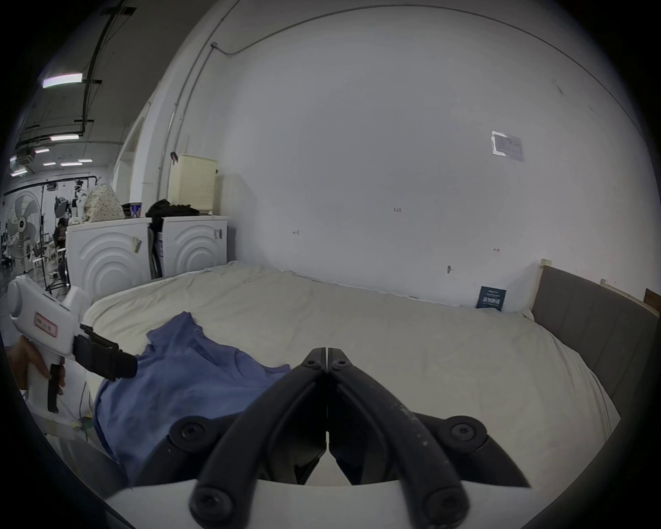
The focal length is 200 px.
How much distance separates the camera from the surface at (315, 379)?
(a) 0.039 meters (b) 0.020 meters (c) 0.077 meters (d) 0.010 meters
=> (c)
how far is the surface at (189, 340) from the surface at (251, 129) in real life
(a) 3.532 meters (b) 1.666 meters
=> (b)
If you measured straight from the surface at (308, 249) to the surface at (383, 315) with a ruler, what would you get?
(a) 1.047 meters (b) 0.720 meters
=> (b)
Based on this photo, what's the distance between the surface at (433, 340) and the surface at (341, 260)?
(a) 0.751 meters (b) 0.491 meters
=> (a)
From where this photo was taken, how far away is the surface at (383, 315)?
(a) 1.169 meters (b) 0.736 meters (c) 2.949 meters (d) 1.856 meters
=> (b)
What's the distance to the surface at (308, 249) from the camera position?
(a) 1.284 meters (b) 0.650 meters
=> (a)
